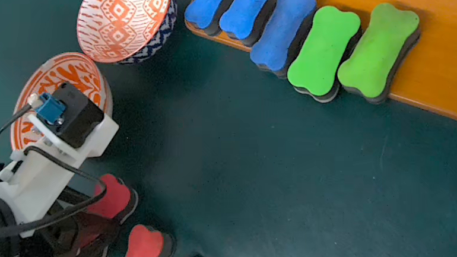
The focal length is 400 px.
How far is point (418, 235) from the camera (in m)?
0.279
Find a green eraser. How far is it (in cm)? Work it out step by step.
Pixel: (365, 73)
Edges: (357, 92), (402, 9)
Size in the image = sqrt((402 - 357)^2 + (92 - 9)^2) = 94 px
Actual size ≈ 7.4 cm
Distance from the camera = focal length * actual size / size in the image = 400 * 7.4 / 94 = 31.5 cm
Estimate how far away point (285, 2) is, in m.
0.361
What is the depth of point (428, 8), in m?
0.332
